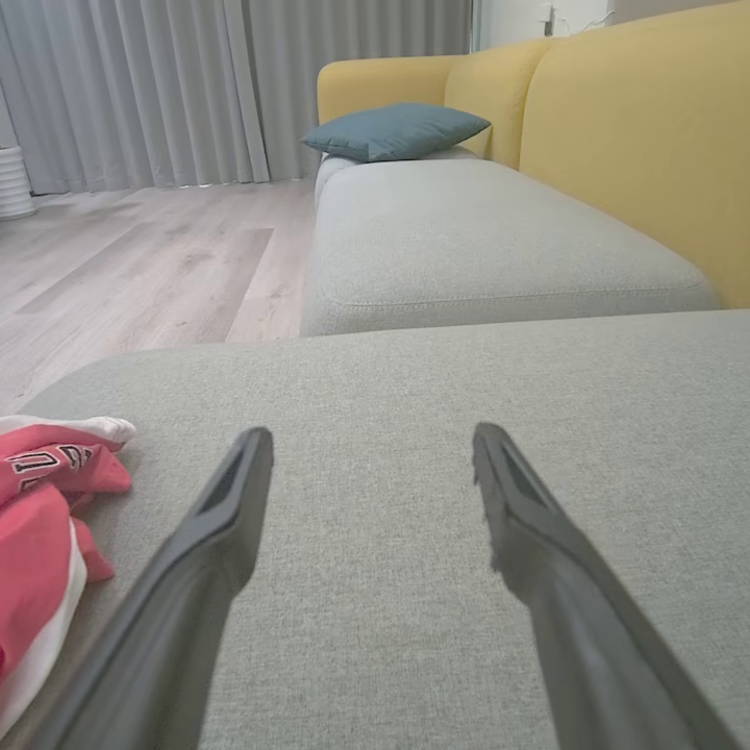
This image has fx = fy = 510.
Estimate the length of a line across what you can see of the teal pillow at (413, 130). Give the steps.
True span ≈ 64.8 cm
Edges: (303, 138), (489, 125)
Span in pixels = √((489 - 303)² + (138 - 125)²) = 186 px
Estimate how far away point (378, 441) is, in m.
0.32
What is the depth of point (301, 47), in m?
3.18
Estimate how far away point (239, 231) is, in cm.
232.5
